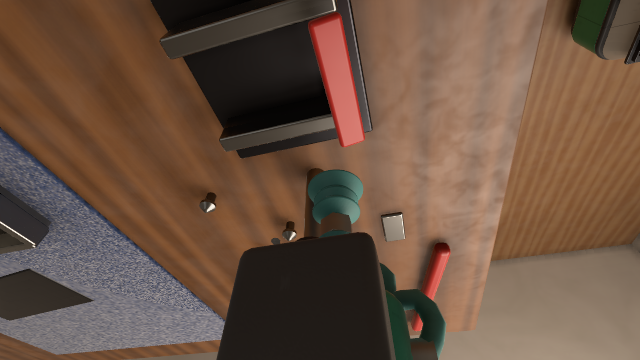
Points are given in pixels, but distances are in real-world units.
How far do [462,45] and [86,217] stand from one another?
0.497 metres

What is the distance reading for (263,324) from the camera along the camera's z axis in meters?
0.056

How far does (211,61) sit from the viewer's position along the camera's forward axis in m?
0.262

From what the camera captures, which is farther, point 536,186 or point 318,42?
point 536,186

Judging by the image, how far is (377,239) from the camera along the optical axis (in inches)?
17.68

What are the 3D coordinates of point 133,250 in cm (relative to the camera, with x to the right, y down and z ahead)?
(-28.9, 10.9, 46.5)

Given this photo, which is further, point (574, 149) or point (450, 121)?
point (574, 149)

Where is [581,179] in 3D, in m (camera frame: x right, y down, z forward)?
(1.193, -0.002, 1.370)

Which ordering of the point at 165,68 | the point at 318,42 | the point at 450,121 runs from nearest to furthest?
the point at 318,42 < the point at 165,68 < the point at 450,121

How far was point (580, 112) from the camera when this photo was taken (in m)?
1.135

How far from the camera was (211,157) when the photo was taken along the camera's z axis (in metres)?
0.344

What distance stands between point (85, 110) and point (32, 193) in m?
0.171

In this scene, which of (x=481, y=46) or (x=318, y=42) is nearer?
(x=318, y=42)

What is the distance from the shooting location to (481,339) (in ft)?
5.130

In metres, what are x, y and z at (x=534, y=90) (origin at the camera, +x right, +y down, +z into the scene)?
(0.769, -0.321, 1.077)

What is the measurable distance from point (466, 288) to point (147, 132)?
1.853ft

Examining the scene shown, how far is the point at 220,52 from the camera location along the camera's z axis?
0.256 m

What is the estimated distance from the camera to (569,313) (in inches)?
60.83

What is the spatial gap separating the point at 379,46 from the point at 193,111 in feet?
0.624

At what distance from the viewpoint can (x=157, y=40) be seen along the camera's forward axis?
257mm

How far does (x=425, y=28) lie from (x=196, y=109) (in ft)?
0.737

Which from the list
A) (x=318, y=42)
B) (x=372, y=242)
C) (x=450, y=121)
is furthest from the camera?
(x=450, y=121)

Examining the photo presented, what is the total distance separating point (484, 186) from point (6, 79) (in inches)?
20.33
